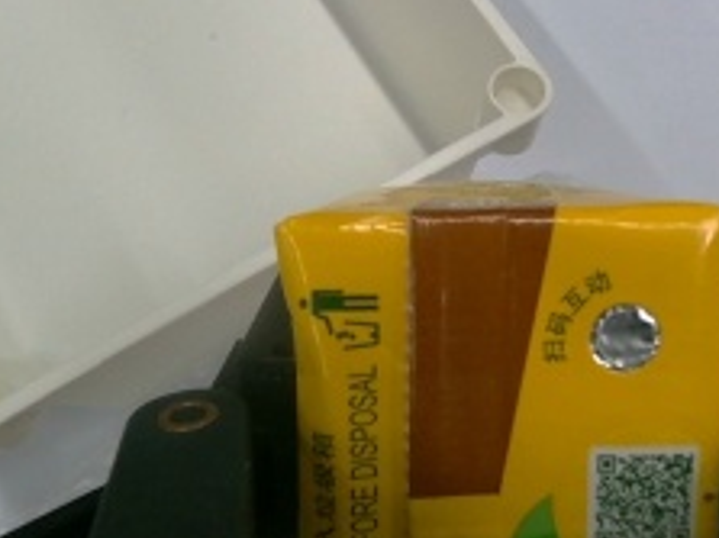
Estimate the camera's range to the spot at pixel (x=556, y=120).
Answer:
approx. 11.2in
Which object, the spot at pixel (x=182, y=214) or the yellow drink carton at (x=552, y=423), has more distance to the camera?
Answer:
the spot at pixel (x=182, y=214)
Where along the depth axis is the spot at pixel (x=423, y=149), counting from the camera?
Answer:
approx. 11.0in
